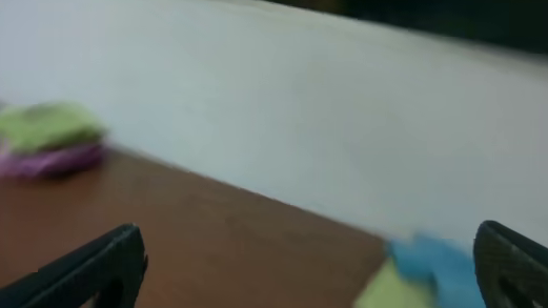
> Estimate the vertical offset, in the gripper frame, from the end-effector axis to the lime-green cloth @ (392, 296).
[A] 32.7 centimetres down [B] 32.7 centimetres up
A
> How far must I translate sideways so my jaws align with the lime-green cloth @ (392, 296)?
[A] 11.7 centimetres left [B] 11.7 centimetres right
B
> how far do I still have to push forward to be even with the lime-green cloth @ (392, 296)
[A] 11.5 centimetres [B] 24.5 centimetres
B
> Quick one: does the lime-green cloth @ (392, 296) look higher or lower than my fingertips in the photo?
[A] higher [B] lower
B
